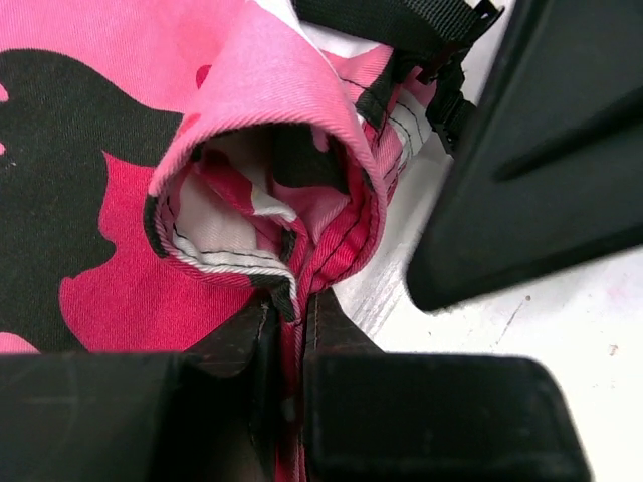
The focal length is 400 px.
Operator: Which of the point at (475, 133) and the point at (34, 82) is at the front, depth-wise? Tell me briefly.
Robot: Looks like the point at (475, 133).
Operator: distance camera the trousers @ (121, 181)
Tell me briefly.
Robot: Close to 16.5 cm.
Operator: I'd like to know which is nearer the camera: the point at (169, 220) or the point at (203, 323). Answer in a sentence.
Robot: The closer one is the point at (169, 220).
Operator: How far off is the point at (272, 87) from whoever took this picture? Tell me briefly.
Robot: Maybe 9.2 cm.
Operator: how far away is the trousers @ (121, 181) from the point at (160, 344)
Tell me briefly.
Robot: 7.0 cm or so.
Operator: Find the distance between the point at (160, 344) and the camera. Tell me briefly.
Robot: Approximately 15.3 cm.
